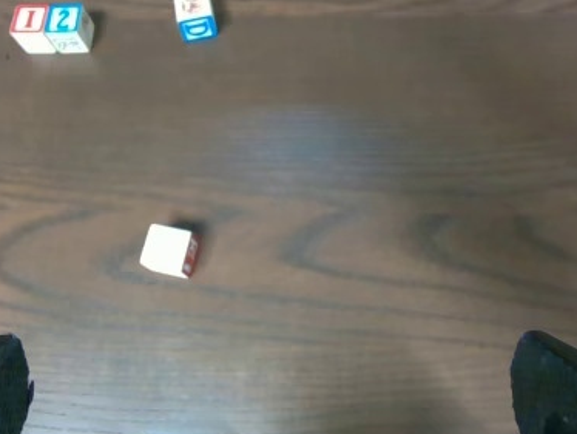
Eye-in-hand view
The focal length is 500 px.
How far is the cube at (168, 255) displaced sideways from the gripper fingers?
0.067 m to the left.
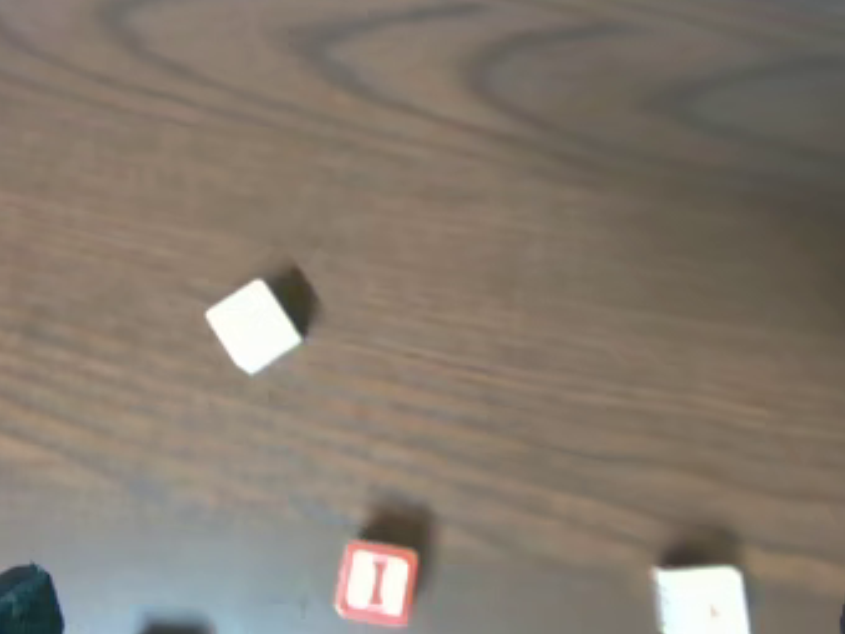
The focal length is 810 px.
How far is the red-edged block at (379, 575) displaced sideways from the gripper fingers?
0.027 m to the left.
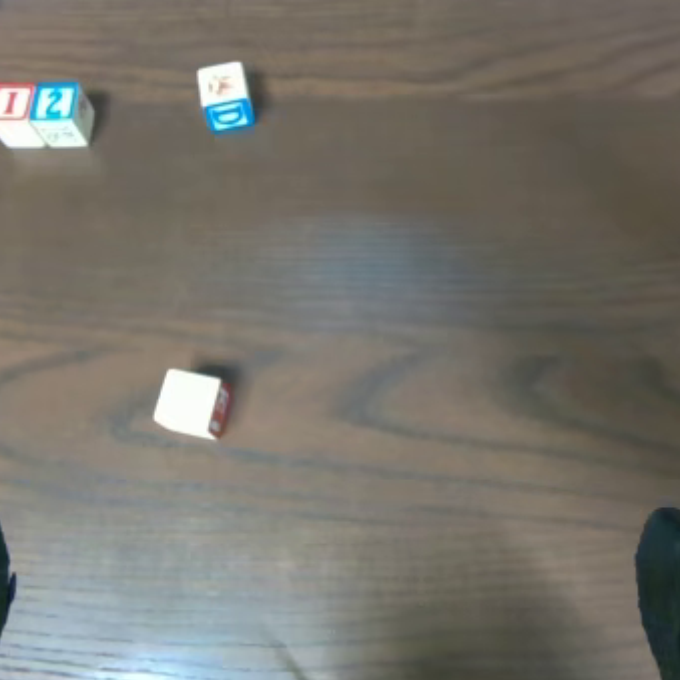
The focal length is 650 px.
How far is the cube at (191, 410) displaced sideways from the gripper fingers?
0.067 m to the left.
